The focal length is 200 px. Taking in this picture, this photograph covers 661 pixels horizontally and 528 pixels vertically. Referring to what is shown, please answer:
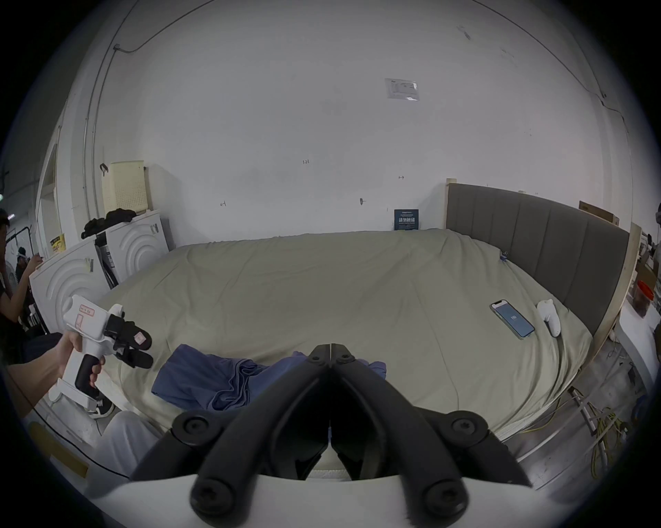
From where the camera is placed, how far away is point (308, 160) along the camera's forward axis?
112.0 centimetres

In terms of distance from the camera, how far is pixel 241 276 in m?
0.69

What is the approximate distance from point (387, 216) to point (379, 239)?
34.3 cm

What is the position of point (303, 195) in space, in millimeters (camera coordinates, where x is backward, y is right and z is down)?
(-1209, -179, -450)

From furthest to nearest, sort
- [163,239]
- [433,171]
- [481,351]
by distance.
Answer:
[163,239]
[433,171]
[481,351]

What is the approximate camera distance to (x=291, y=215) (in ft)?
4.14

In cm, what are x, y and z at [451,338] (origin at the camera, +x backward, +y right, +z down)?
(-35.5, 26.3, 16.3)

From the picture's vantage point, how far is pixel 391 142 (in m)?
1.05

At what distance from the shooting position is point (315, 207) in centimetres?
124.0

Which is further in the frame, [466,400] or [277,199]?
[277,199]

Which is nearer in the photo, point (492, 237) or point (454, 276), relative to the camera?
point (454, 276)

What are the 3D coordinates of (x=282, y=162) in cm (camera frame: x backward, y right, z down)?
(-112.6, -31.1, -65.5)

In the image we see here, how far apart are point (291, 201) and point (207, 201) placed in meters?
0.67

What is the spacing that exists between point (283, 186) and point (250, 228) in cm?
38.8

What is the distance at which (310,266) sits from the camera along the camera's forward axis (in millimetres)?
733

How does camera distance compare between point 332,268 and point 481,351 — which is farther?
point 332,268

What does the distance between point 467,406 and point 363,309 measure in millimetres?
326

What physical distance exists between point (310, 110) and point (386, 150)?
0.55 meters

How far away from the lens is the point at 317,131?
1.04 m

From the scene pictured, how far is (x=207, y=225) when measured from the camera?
1.30 m

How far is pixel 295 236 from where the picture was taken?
1162 mm

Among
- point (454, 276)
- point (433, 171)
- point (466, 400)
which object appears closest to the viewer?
point (466, 400)

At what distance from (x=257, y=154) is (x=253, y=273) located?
878 millimetres
